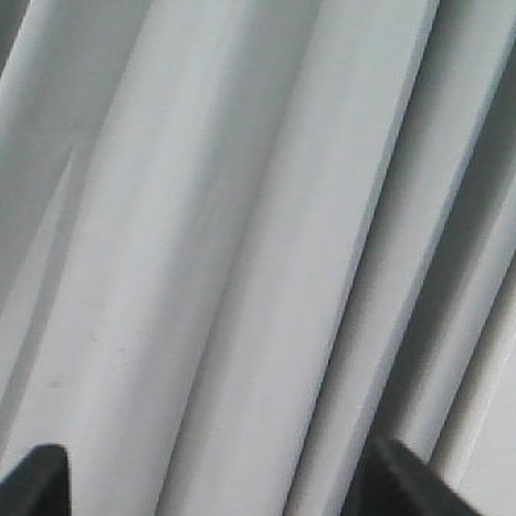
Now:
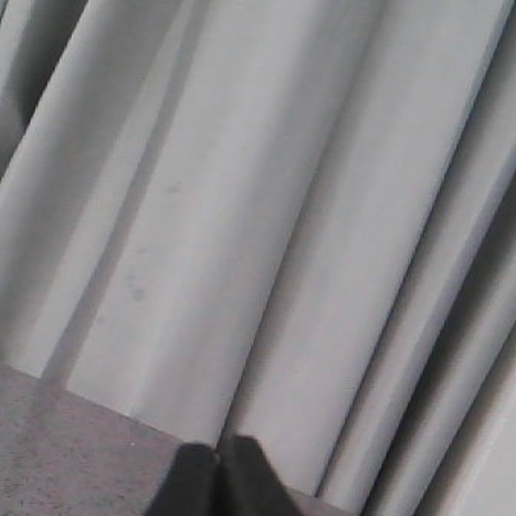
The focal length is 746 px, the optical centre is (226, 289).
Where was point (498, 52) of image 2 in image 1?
[371, 235]
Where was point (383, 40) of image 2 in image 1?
[258, 227]
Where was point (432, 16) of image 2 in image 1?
[303, 204]
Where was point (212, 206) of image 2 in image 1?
[94, 407]
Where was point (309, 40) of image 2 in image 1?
[180, 237]
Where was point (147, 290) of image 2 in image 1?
hidden
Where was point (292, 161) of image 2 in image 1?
[173, 355]
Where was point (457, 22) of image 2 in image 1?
[327, 210]
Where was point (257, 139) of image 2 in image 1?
[135, 337]
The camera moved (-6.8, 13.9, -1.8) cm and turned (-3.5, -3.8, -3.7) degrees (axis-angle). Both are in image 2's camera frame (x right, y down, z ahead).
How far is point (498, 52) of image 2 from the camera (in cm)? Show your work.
Same point in image 1: (371, 235)
Lens distortion: small
With the camera's turn undone = (371, 235) rotated by (3.5, 3.8, 3.7) degrees = (429, 199)
Parallax in y = 199 - 52 = 147 px
Pixels from centre = 199 - 289 = -90 px
Depth = (focal length * move down - pixels from centre * move ahead) / parallax = (746 * 13.9 - (-90) * (-1.8)) / 147 = (10369.4 - 162) / 147 = 10207.4 / 147 = 69.4 cm
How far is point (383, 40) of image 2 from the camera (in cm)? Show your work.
Same point in image 1: (258, 227)
Lens distortion: small
With the camera's turn undone = (258, 227) rotated by (3.5, 3.8, 3.7) degrees = (314, 184)
Parallax in y = 184 - 40 = 144 px
Pixels from centre = 184 - 289 = -105 px
Depth = (focal length * move down - pixels from centre * move ahead) / parallax = (746 * 13.9 - (-105) * (-1.8)) / 144 = (10369.4 - 189) / 144 = 10180.4 / 144 = 70.7 cm
